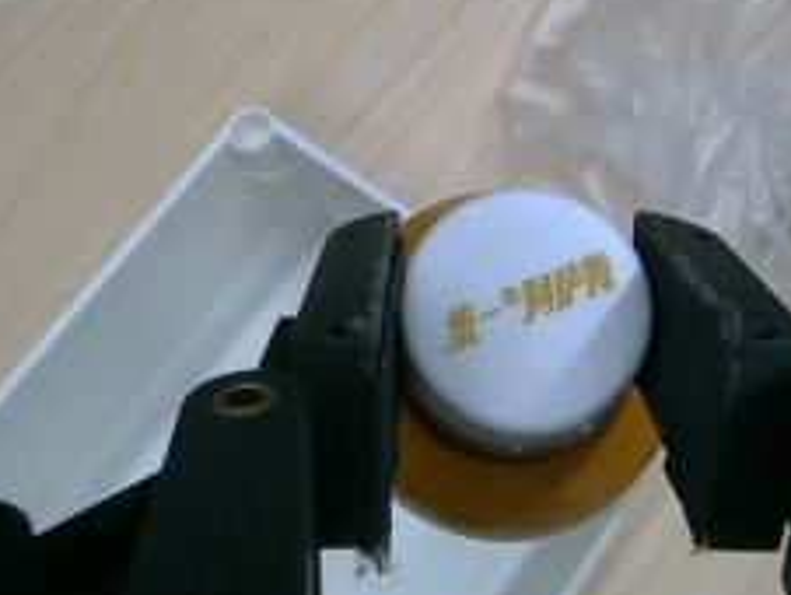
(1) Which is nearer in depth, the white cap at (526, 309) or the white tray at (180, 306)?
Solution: The white cap.
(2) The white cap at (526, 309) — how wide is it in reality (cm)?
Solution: 3.0 cm.
